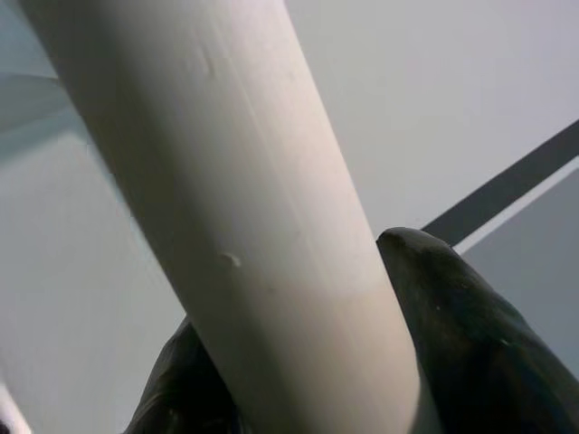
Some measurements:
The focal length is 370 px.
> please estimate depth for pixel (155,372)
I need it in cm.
6.3 cm.
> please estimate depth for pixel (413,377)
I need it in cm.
6.2 cm.
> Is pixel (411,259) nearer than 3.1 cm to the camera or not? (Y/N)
N.
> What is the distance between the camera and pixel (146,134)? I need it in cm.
6.0 cm.
